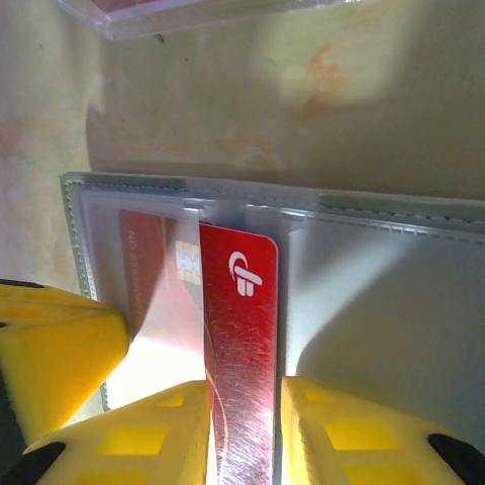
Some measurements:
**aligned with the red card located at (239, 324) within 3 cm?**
yes

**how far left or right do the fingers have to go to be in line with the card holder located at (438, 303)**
I'd say 3.5 cm to the right.

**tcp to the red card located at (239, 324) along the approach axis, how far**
That'd be 1.3 cm.

